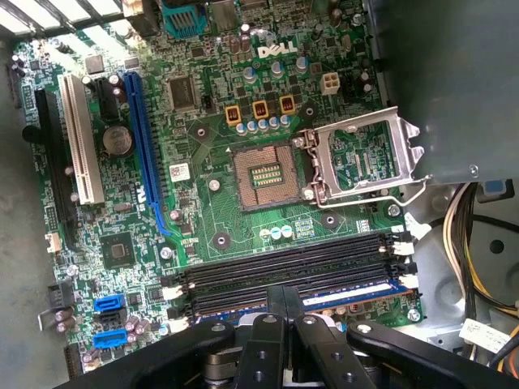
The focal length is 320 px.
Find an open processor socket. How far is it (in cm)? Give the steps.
Location: (263, 172)
Opposite edges: (261, 146), (271, 206)
Span in the image = √((271 − 261)² + (206 − 146)²) = 61 px
Physical span ≈ 4.1 cm
Distance from the camera = focal length × physical span / span in the image = 320 × 4.1 / 61 = 21.5 cm
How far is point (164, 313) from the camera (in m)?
0.220
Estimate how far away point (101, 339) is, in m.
0.217
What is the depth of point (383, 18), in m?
0.210
